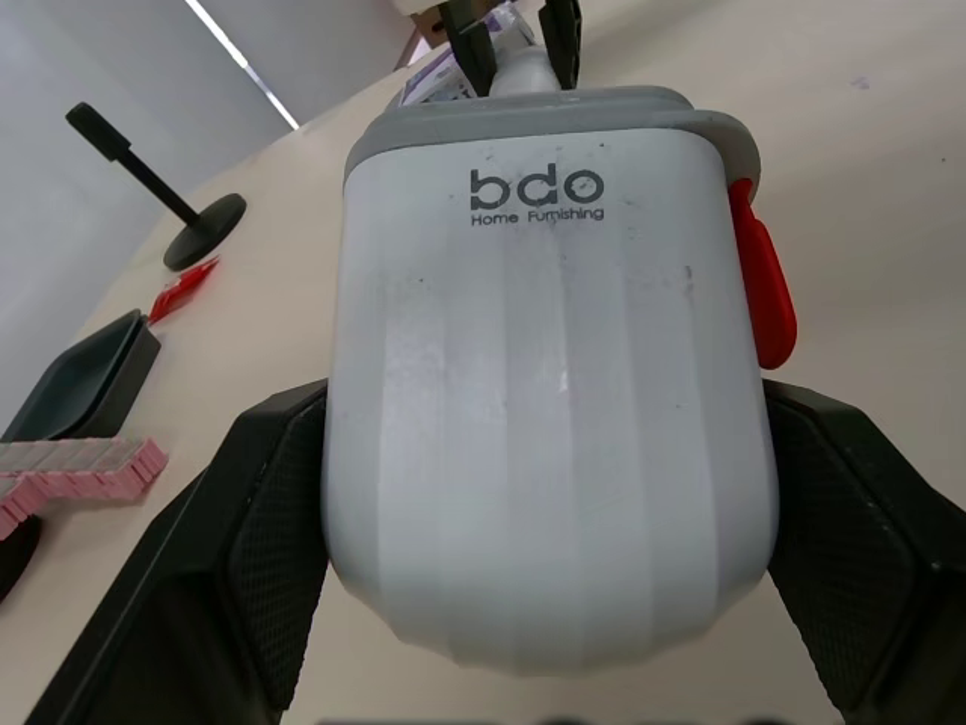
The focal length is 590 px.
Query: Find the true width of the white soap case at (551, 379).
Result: 5.9 centimetres.
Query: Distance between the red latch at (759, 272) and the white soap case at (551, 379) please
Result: 4.5 centimetres.
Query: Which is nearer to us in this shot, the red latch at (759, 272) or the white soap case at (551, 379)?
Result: The white soap case.
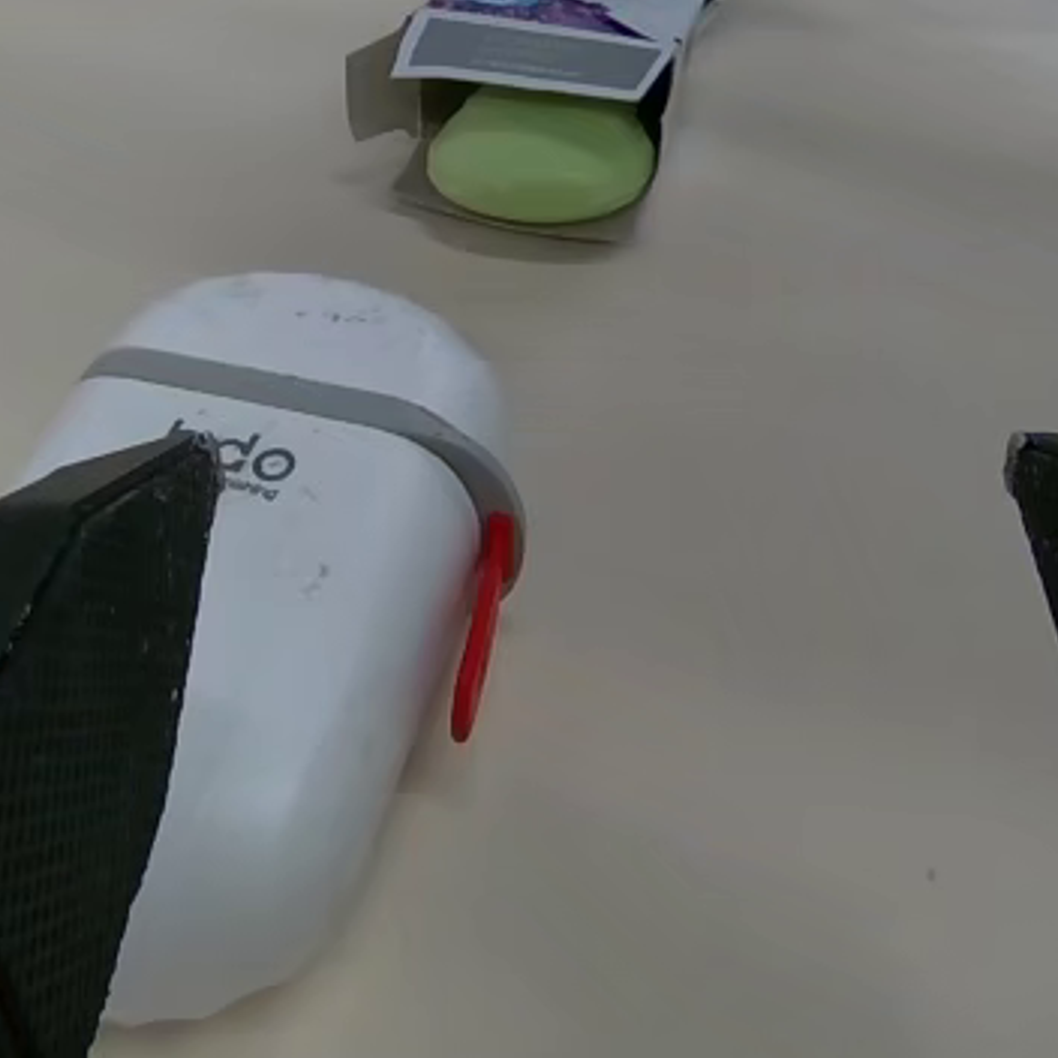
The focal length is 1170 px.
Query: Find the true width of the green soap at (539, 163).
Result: 3.0 centimetres.
